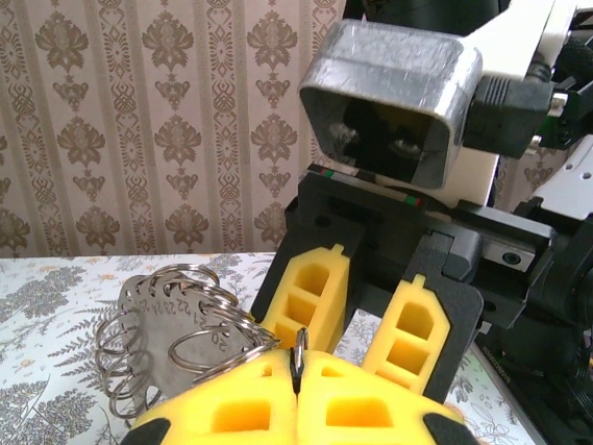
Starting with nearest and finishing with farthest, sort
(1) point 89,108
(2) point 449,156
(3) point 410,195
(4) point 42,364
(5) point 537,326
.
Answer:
(2) point 449,156, (3) point 410,195, (5) point 537,326, (4) point 42,364, (1) point 89,108

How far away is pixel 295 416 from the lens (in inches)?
2.54

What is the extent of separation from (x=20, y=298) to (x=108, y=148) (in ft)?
0.775

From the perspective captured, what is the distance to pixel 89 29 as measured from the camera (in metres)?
0.529

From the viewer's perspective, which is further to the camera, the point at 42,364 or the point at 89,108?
the point at 89,108

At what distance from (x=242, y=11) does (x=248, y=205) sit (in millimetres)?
274

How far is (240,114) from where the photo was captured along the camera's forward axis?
583 mm

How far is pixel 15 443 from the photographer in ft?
0.997

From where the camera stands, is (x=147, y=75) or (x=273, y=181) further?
(x=273, y=181)

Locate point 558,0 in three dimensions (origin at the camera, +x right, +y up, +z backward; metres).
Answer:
(0.067, 0.057, -0.105)

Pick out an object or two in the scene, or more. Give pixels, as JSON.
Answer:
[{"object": "keyring", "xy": [159, 321]}]

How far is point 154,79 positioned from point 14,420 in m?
0.431

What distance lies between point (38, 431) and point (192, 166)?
15.35 inches

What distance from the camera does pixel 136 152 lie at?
59.6cm

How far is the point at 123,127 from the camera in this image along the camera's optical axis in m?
0.580

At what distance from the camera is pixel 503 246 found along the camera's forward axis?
14.0 cm

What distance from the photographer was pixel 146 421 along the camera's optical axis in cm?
6.4

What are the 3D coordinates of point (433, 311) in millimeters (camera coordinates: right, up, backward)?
(42, -27, -125)
